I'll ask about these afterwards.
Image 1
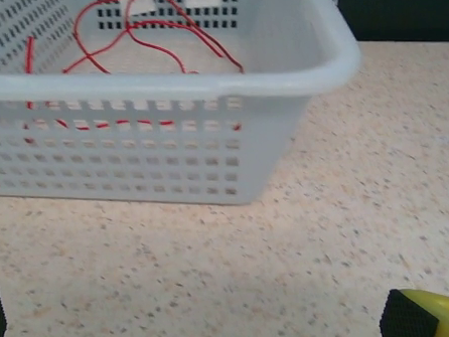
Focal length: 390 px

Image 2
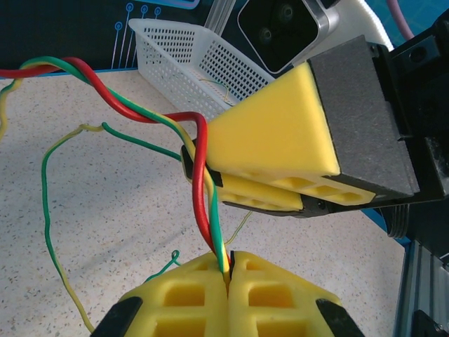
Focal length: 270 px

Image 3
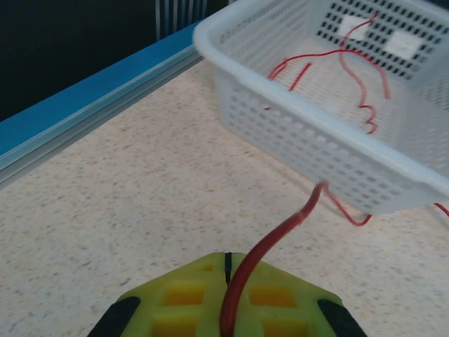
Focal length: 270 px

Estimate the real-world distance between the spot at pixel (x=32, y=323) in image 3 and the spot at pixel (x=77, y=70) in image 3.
0.257 meters
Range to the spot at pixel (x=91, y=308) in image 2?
0.272 meters
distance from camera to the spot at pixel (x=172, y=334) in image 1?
0.182 meters
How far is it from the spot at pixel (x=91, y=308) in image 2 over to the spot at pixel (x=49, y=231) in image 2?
0.099 meters
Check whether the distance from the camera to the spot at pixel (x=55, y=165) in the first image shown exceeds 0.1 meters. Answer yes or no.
yes
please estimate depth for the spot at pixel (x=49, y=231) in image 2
0.306 meters
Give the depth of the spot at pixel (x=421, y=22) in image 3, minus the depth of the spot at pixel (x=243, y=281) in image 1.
0.183 meters
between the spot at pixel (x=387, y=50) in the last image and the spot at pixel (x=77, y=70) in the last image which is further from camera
the spot at pixel (x=387, y=50) in the last image
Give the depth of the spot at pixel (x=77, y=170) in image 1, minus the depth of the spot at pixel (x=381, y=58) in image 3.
-0.209 meters
